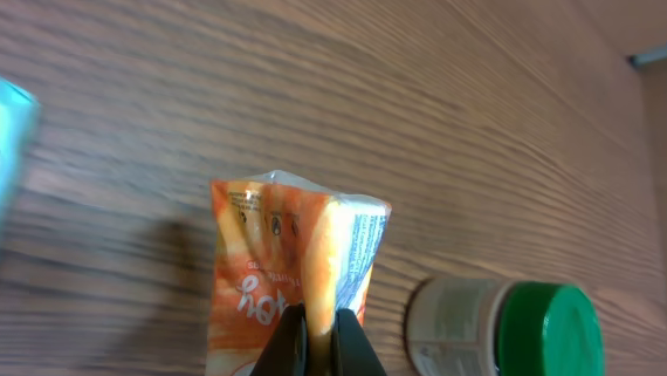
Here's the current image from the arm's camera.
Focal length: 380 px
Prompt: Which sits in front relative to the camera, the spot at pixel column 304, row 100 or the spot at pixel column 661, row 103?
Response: The spot at pixel column 304, row 100

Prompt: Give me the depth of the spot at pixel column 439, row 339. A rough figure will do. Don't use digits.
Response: Eight inches

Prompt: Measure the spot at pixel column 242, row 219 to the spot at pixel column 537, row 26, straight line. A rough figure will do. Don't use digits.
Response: Seventeen inches

